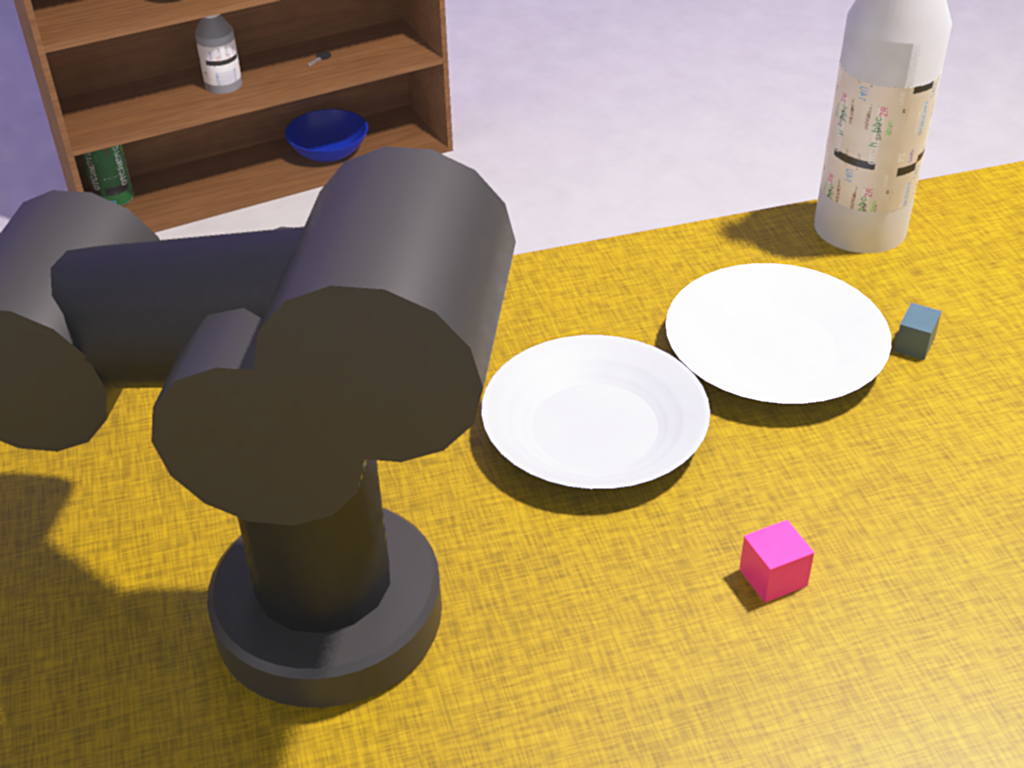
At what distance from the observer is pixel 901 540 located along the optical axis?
2.737 feet

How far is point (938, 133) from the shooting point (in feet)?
7.78

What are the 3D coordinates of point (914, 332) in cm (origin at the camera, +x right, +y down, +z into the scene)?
(29.4, -3.8, 95.6)

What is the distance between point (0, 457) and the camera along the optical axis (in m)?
0.91

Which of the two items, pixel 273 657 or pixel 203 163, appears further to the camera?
pixel 203 163

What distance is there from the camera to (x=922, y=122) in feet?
3.28

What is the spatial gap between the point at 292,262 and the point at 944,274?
0.63 metres

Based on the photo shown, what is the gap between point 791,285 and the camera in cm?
101.5

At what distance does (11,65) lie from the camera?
264.0 centimetres

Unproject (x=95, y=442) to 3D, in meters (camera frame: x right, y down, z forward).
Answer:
(-0.292, 0.041, 0.917)

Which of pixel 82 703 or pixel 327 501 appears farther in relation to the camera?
pixel 82 703

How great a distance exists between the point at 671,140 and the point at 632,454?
1572 millimetres

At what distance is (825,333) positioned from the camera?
0.99 meters

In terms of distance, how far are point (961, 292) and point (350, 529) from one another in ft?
1.86

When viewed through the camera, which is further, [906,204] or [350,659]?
[906,204]

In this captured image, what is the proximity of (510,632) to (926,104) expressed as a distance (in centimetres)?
52.0

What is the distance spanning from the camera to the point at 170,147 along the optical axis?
7.535 feet
